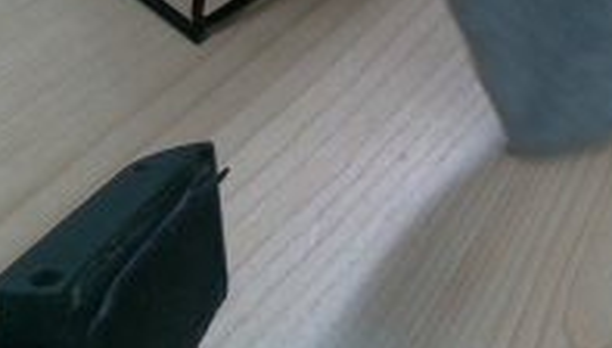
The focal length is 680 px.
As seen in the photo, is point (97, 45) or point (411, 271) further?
point (97, 45)

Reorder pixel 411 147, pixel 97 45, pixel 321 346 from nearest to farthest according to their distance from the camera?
pixel 321 346
pixel 411 147
pixel 97 45

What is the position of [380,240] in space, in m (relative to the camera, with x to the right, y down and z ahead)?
(0.020, 0.017, 0.175)

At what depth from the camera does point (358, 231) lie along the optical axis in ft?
0.58

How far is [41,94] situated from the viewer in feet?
0.66

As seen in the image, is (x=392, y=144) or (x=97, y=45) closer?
(x=392, y=144)

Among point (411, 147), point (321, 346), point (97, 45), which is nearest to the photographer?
point (321, 346)

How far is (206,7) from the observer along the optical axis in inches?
8.57

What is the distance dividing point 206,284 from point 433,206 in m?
0.10

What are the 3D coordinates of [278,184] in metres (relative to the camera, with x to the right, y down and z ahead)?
(-0.007, 0.003, 0.184)

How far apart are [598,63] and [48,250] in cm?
14.6

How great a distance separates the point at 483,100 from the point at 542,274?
57 mm

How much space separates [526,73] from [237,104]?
0.269ft

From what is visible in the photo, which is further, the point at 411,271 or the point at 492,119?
the point at 492,119

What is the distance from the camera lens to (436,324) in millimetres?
163

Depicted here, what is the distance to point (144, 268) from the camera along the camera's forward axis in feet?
0.26

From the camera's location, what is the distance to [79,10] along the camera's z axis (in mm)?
219

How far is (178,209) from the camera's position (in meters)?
0.09

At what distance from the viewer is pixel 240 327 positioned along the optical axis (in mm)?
166

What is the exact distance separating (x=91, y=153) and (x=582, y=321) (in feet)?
0.44

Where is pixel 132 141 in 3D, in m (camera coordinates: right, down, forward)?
(-0.046, -0.009, 0.194)

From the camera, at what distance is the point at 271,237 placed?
6.96 inches
